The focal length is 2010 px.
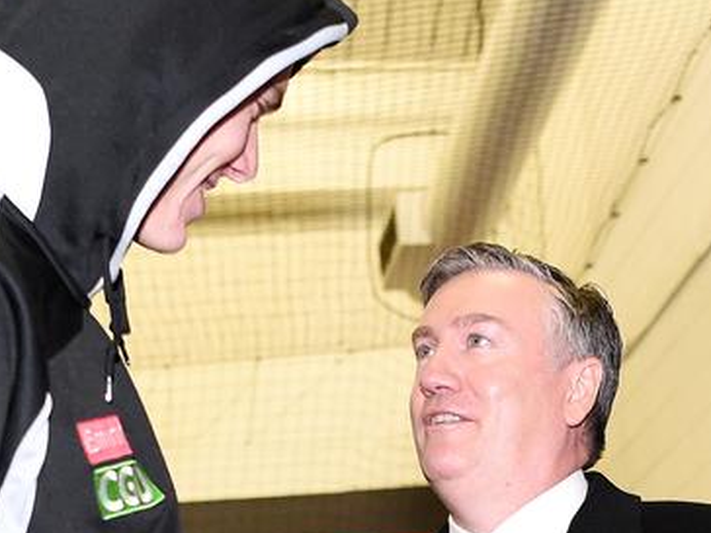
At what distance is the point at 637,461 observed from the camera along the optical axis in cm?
751

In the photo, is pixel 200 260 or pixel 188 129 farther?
pixel 200 260

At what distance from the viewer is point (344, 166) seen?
8120 millimetres

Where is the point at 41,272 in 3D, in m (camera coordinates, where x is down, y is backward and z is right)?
(0.00, -1.30, -0.20)

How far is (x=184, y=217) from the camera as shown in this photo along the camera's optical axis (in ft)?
4.84

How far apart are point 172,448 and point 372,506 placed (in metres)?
1.96

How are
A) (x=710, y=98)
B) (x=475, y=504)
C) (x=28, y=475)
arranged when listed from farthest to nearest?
(x=710, y=98) → (x=475, y=504) → (x=28, y=475)

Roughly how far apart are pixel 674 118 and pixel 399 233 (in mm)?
1208

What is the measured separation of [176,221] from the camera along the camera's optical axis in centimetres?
146

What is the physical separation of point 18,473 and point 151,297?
703 centimetres

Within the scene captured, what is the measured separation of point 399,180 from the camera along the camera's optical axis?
7960 millimetres

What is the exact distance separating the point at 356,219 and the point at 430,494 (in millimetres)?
1927

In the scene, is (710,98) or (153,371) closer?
(710,98)

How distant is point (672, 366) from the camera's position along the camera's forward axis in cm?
701

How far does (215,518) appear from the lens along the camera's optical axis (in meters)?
6.69

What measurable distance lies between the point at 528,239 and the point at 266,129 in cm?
110

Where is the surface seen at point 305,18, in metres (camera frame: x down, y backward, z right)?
(-0.18, -1.48, -0.04)

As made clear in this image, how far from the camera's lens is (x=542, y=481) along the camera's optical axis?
2.98m

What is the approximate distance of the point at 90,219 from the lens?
1364 mm

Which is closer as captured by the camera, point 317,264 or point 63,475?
point 63,475

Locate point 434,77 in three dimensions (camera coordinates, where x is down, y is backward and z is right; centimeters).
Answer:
(-71, -755, 30)

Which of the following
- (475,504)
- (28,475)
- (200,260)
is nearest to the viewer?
(28,475)

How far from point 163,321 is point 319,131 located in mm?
1047
